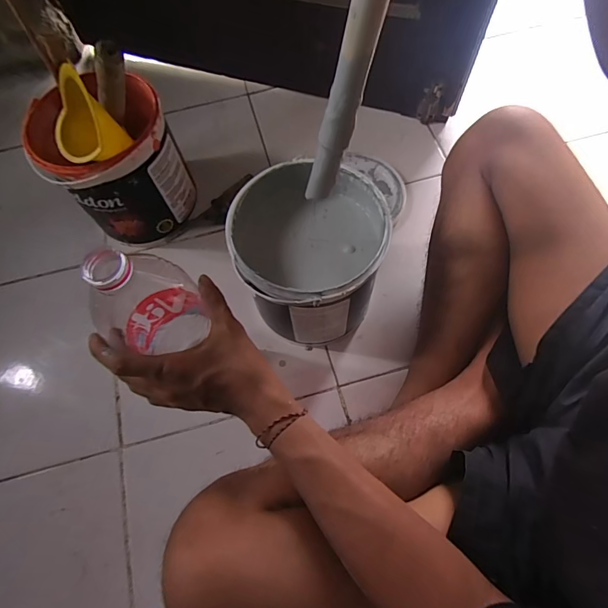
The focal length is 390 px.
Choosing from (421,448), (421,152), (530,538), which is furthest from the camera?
(421,152)

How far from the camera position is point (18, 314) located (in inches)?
23.32

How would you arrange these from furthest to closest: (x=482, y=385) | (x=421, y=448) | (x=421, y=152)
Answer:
(x=421, y=152) > (x=482, y=385) > (x=421, y=448)

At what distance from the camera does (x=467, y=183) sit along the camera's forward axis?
46.7 cm

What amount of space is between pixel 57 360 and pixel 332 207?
0.443 metres

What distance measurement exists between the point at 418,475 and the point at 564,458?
0.128m

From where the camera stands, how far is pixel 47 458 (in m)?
0.512

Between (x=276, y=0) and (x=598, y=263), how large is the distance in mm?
598

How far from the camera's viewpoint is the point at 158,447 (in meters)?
0.517

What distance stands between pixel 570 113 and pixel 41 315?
915mm

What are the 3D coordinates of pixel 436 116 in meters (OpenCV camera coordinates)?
(0.238, -0.337, 0.704)

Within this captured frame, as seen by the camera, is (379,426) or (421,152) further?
(421,152)

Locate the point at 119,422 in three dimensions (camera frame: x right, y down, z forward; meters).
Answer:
(-0.251, 0.160, 0.531)

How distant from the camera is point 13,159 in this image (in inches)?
28.16

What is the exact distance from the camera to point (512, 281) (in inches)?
18.24

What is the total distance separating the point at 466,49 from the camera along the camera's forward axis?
0.603 metres

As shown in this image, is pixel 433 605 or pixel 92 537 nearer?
pixel 433 605

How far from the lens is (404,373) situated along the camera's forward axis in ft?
1.746

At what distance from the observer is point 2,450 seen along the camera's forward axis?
51.6 cm

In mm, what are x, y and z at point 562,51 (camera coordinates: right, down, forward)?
(391, -381, 592)

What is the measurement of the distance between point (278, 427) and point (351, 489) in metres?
0.073

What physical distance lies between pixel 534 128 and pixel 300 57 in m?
0.443

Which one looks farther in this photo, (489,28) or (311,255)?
(489,28)
